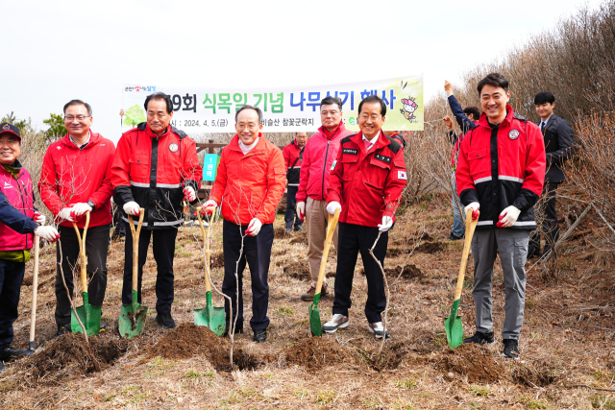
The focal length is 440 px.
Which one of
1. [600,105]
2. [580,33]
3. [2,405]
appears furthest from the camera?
[580,33]

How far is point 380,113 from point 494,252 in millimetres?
1432

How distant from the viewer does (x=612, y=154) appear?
4.21 metres

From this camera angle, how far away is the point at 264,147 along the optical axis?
3.76m

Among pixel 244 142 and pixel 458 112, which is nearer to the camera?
pixel 244 142

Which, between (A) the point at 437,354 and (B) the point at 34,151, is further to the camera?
(B) the point at 34,151

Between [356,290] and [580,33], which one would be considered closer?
[356,290]

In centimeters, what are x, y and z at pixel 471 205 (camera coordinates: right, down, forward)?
(121, 0, 322)

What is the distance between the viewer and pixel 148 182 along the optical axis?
3920 millimetres

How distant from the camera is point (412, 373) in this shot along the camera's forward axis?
298 cm

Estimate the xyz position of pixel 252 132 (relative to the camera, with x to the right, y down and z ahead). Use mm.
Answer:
(-470, -621, 3703)

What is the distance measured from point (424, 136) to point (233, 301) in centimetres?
890

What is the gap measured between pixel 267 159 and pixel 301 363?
1.68 metres

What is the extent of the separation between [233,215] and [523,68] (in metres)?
11.3

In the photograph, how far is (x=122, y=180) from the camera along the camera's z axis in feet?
12.6

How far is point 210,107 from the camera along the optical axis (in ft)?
30.0

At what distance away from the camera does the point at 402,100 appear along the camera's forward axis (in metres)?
8.12

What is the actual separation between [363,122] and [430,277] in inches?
114

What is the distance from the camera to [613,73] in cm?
673

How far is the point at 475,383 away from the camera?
280cm

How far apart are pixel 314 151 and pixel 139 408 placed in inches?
117

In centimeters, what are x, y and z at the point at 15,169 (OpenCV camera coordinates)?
(-244, -30, 365)

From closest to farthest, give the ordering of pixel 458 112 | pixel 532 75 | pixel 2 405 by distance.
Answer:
pixel 2 405 → pixel 458 112 → pixel 532 75
